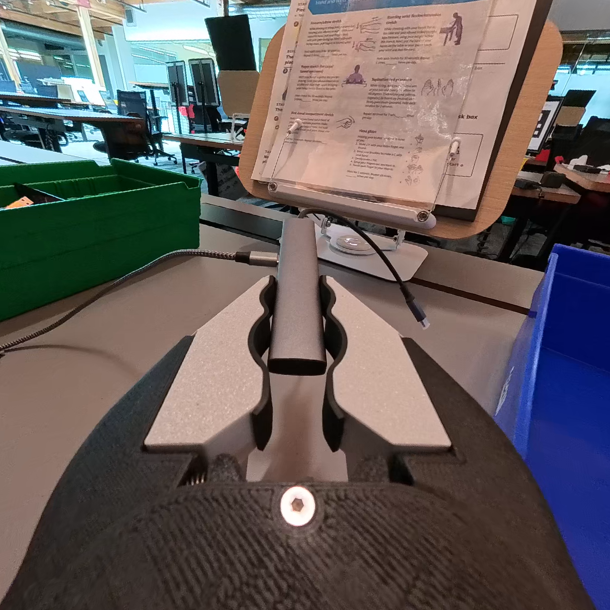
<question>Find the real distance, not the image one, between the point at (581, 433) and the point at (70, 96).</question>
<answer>Best guess: 659.9 centimeters.</answer>
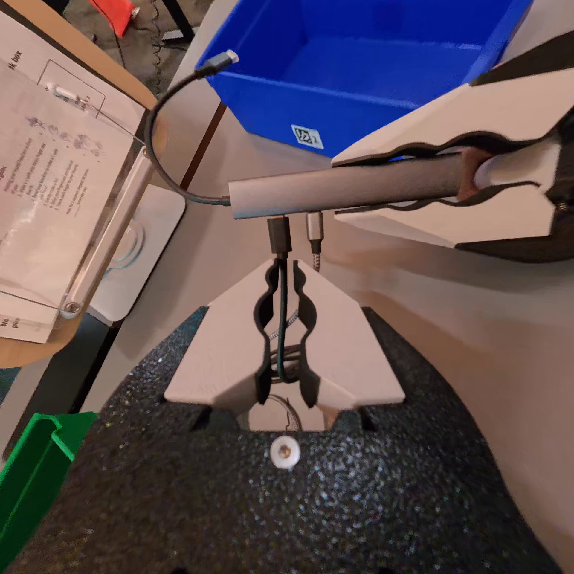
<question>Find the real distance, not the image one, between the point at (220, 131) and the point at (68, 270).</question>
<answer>Best guess: 31.0 centimeters.</answer>
